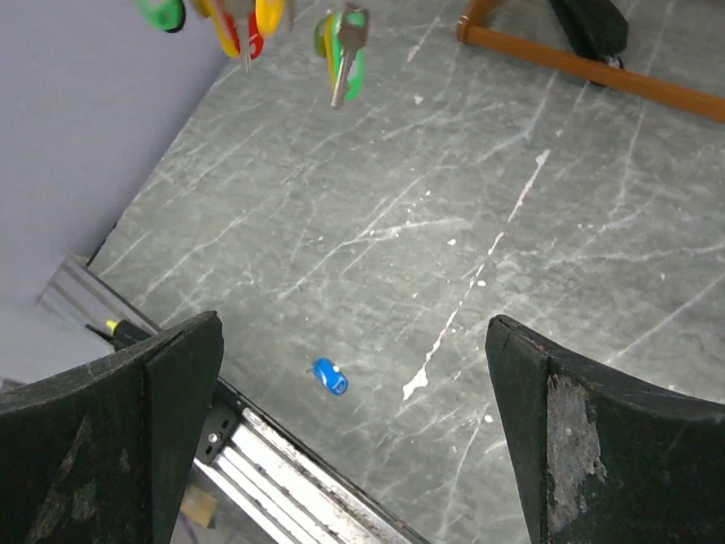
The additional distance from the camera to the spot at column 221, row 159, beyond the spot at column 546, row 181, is 5.6 in.
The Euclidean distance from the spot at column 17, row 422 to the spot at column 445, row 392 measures 17.3 in.
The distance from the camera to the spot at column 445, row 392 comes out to 18.6 in.
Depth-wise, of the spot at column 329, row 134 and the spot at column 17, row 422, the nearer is the spot at column 17, row 422.
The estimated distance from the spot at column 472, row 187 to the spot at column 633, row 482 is 19.0 in.
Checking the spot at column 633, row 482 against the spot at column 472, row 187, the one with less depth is the spot at column 633, row 482.
